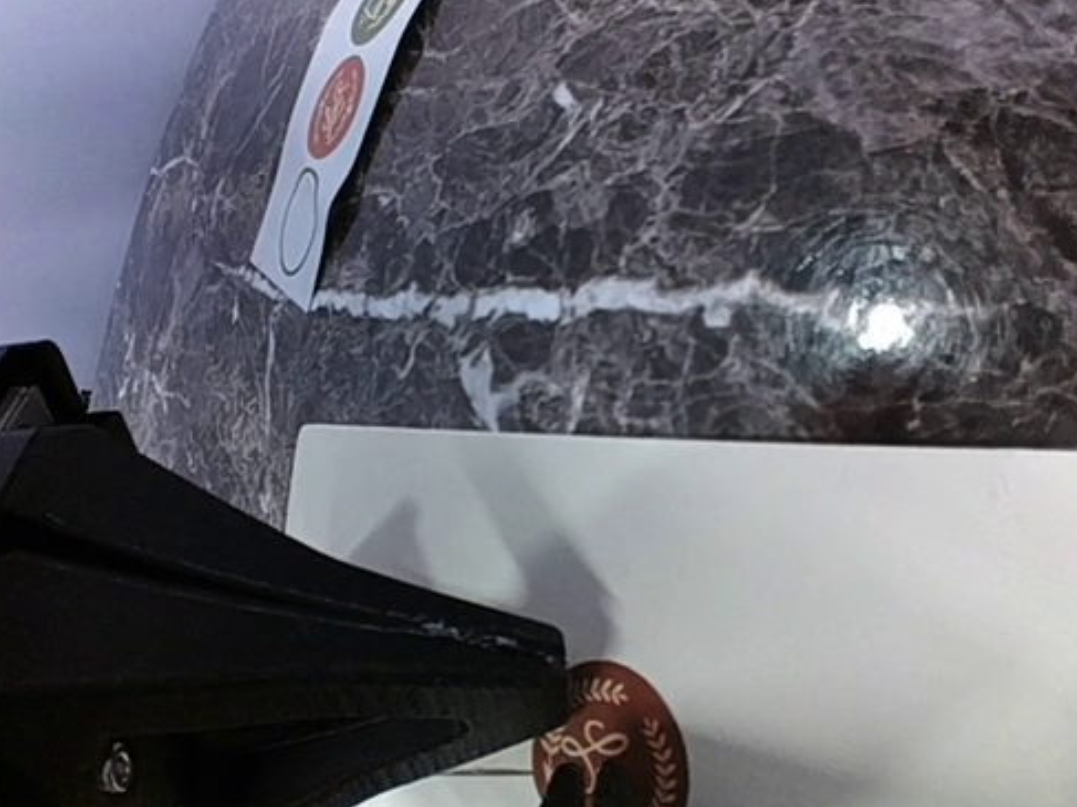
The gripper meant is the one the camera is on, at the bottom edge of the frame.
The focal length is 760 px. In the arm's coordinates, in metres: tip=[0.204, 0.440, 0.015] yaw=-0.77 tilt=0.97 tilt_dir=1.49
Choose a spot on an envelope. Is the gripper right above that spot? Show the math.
Envelope: at (1007, 606)
Going straight down, the gripper lands at: (618, 782)
Gap right in the picture ~ 0.053 m
Gap up in the picture ~ 0.024 m
Picture right, in the arm's axes = (cos(yaw), sin(yaw)) = (cos(-0.77), sin(-0.77)) = (0.718, -0.696)
Picture up, in the arm's axes = (-sin(yaw), cos(yaw)) = (0.696, 0.718)
Move = gap right * picture right + gap up * picture up = 0.053 * (0.718, -0.696) + 0.024 * (0.696, 0.718) = (0.055, -0.020) m
Goal = tip + move = (0.204, 0.440) + (0.055, -0.020) = (0.259, 0.420) m
Distance to move = sqrt(0.055**2 + (-0.020)**2) = 0.059 m
Lined up (within 0.02 m)? 0.059 >= 0.02, so no
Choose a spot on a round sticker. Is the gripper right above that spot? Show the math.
Round sticker: at (613, 748)
Going straight down, the gripper lands at: (618, 782)
Gap right in the picture ~ 0.001 m
Gap up in the picture ~ 0.005 m
Picture right, in the arm's axes = (cos(yaw), sin(yaw)) = (cos(-0.77), sin(-0.77)) = (0.718, -0.696)
Picture up, in the arm's axes = (-sin(yaw), cos(yaw)) = (0.696, 0.718)
Move = gap right * picture right + gap up * picture up = 0.001 * (0.718, -0.696) + 0.005 * (0.696, 0.718) = (0.004, 0.003) m
Goal = tip + move = (0.204, 0.440) + (0.004, 0.003) = (0.208, 0.443) m
Distance to move = sqrt(0.004**2 + 0.003**2) = 0.005 m
Lined up (within 0.02 m)? 0.005 < 0.02, so yes
